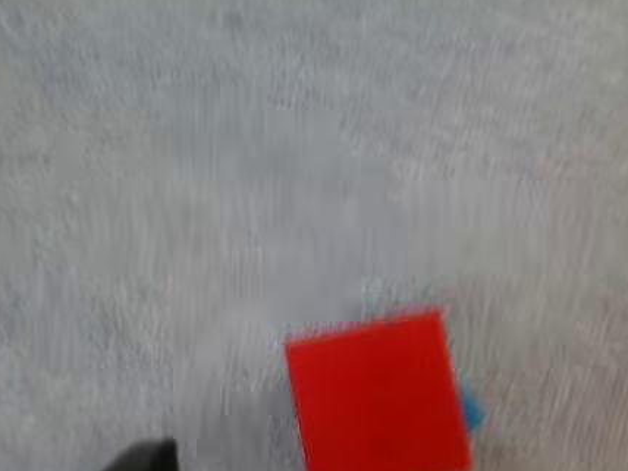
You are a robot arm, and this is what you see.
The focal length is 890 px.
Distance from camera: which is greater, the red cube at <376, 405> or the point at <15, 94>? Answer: the point at <15, 94>
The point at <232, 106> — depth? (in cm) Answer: 30.4 cm
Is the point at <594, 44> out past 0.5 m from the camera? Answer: no
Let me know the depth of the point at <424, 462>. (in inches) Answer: 7.5 in
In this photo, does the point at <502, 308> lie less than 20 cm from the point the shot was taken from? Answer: no
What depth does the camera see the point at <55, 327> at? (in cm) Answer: 29.0 cm
